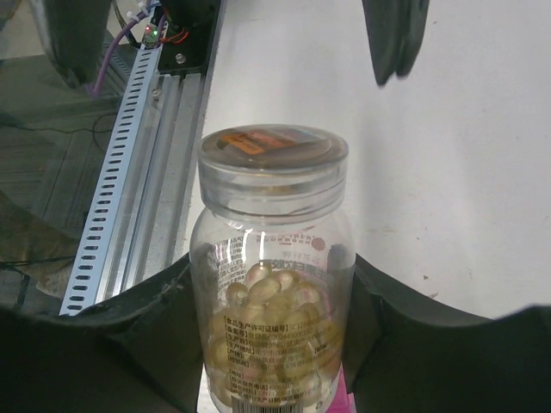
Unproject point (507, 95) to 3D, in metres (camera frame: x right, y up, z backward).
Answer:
(0.236, 0.117, -0.340)

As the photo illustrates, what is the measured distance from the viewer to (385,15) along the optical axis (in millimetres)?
87

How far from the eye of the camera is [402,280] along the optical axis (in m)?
0.291

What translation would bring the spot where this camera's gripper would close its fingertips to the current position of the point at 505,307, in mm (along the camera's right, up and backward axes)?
(186, -62, -118)

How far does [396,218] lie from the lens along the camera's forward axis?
1.024 ft

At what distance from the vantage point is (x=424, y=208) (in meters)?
0.311

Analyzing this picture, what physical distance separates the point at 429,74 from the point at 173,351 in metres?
0.389

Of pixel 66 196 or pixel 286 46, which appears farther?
pixel 66 196

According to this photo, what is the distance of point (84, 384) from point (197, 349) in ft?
0.202

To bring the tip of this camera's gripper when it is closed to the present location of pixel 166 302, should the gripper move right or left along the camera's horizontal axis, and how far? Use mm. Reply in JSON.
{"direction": "left", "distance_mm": 26}

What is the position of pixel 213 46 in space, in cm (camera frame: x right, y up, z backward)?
(-8.7, 22.2, -45.4)

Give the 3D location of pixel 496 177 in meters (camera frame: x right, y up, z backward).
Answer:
(0.204, 0.029, -0.309)

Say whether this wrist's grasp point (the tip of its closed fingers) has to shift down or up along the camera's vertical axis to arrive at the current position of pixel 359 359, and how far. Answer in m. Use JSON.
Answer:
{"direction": "down", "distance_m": 0.027}

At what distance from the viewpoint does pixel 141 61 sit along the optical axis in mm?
474

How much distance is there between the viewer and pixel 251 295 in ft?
0.284

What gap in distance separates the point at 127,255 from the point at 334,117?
0.269 m

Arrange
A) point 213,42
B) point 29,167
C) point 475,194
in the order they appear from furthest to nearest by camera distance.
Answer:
point 29,167 > point 213,42 > point 475,194

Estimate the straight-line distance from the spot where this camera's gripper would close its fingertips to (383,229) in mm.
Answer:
191

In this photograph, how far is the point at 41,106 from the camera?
920mm

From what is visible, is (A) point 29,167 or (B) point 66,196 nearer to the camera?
(B) point 66,196

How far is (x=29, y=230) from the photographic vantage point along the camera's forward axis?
0.761m

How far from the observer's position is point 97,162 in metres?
1.373

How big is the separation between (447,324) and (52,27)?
0.354ft

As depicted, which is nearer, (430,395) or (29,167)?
(430,395)

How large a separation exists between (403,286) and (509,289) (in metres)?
0.239

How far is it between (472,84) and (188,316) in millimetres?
380

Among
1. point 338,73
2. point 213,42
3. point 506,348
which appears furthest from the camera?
point 213,42
